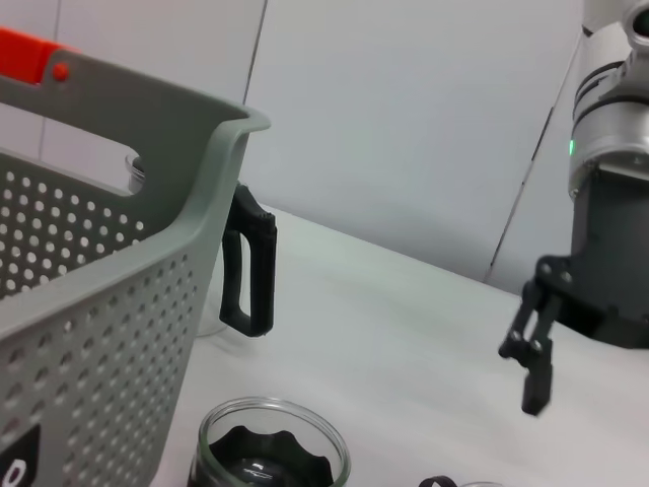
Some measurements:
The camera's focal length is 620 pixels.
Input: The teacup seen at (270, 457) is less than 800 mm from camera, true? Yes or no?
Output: Yes.
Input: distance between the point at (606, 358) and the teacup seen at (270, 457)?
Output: Approx. 490 mm.
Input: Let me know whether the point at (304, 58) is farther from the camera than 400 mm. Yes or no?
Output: Yes.
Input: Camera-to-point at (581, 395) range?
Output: Approx. 573 mm.
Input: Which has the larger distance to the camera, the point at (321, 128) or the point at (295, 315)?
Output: The point at (321, 128).
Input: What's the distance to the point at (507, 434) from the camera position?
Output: Approx. 468 mm.
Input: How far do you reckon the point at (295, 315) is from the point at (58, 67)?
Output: Approx. 314 mm.
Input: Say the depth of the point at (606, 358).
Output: Approx. 684 mm.
